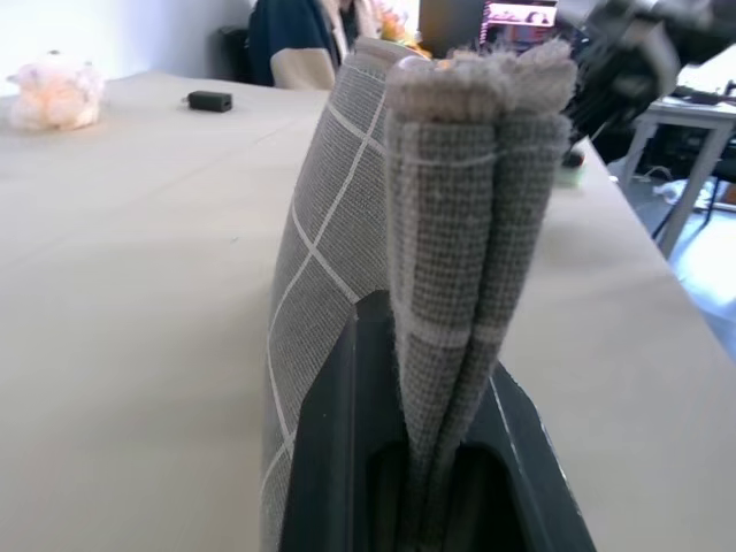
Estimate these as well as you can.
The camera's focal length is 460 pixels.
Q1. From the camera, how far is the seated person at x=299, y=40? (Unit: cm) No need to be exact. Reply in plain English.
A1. 90cm or so.

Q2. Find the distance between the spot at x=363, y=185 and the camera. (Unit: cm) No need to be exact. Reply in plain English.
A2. The camera is 11cm from the spot at x=363, y=185.

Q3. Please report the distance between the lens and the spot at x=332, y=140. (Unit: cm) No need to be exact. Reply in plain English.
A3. The spot at x=332, y=140 sits about 12cm away.

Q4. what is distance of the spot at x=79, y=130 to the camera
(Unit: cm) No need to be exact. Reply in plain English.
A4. Roughly 54cm.

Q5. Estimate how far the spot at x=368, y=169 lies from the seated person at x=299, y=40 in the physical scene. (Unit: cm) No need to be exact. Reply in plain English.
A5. ~92cm

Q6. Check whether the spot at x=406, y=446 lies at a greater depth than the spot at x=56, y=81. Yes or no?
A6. No.

